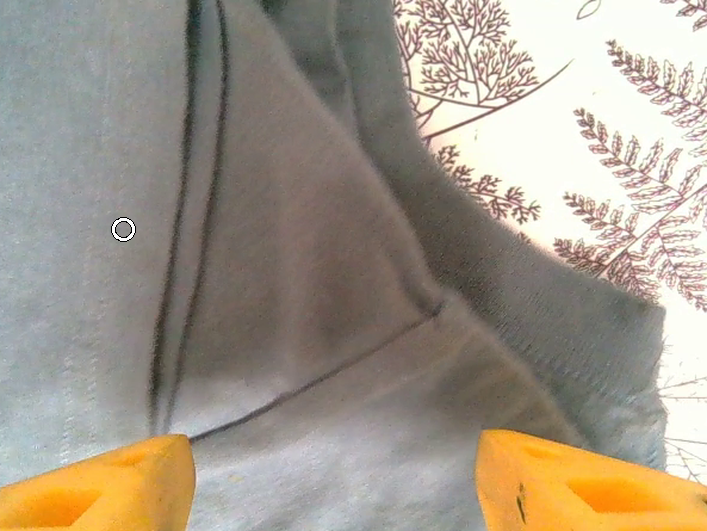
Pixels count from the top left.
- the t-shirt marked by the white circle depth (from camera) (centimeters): 13
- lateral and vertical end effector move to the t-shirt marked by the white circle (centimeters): left 6, then up 3
